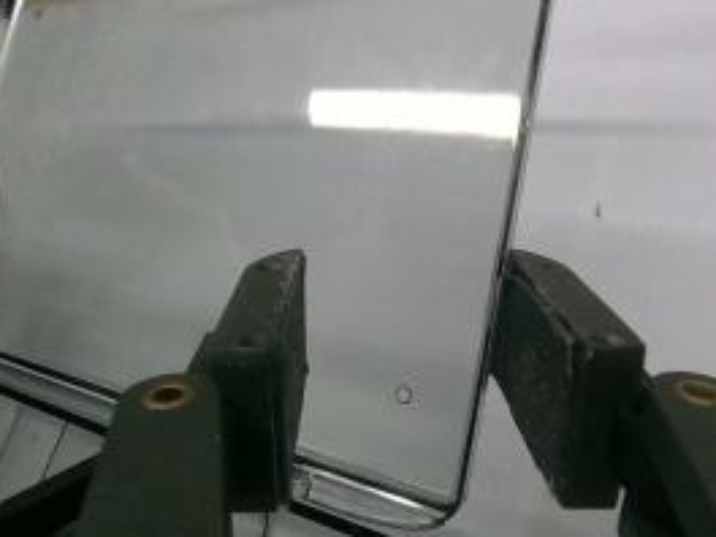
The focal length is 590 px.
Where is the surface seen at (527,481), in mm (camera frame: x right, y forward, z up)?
(38, 131, -48)

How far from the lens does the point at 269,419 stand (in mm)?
73

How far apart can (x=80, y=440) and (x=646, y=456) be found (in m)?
0.183

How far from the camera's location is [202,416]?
66 mm

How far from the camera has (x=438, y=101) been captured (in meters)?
0.162

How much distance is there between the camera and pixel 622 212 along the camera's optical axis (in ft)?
0.489

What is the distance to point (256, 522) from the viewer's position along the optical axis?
0.153 metres

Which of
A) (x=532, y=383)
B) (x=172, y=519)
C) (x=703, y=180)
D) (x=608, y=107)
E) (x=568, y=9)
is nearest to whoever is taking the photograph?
(x=172, y=519)

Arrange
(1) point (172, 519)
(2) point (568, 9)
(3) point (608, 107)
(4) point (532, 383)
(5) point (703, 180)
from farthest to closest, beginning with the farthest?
(2) point (568, 9) > (3) point (608, 107) > (5) point (703, 180) > (4) point (532, 383) > (1) point (172, 519)

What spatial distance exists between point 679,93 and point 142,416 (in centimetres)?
15.6

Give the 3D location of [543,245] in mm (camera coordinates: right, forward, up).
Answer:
(49, 155, 6)

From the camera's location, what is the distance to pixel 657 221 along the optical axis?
0.472 feet

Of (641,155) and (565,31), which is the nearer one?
(641,155)

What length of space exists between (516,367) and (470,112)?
85 millimetres

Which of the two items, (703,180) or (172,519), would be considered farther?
(703,180)

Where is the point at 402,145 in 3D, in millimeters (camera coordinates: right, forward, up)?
(13, 165, 34)

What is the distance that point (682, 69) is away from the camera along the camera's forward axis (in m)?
0.159

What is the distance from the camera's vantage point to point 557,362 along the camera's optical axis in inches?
2.98

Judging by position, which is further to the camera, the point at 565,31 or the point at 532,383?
the point at 565,31

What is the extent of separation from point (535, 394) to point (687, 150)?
0.100 m

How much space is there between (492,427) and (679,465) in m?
0.073

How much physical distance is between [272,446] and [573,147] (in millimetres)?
127

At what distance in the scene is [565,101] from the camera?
0.563 ft
